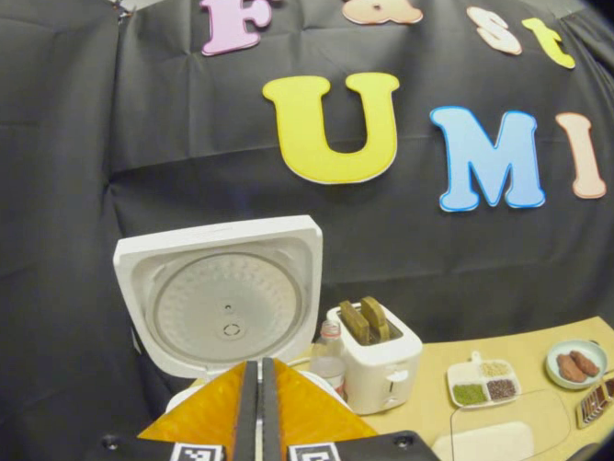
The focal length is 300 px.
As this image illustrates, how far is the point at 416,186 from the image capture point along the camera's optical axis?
2.361ft

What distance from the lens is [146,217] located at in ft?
2.650

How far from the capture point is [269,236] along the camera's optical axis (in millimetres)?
349

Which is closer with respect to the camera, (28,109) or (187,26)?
(28,109)

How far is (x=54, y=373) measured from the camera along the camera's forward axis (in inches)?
18.82

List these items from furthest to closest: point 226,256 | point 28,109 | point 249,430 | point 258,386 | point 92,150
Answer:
point 92,150 > point 28,109 > point 226,256 > point 258,386 > point 249,430

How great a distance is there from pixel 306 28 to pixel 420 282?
88.7 cm

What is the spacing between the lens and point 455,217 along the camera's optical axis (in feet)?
2.368

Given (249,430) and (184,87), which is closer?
(249,430)

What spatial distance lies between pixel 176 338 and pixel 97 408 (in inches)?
26.99

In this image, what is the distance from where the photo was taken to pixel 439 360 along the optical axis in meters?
0.596

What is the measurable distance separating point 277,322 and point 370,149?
1.731 feet

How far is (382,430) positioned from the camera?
40.3cm

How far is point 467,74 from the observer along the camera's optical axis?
0.626 m

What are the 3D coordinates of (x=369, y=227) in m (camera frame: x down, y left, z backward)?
(-0.009, -0.163, -0.756)

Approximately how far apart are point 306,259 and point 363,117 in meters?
0.514

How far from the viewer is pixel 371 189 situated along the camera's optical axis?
0.735m

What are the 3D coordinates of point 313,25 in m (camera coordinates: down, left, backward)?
(-0.688, -0.055, -0.671)

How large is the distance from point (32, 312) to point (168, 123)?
728mm

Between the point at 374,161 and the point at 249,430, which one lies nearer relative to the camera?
the point at 249,430

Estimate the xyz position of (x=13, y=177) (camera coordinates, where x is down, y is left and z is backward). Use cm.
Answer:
(-16.1, 70.4, -43.2)

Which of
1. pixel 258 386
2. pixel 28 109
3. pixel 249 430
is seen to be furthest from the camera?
pixel 28 109

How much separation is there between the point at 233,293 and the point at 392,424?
1.358 ft
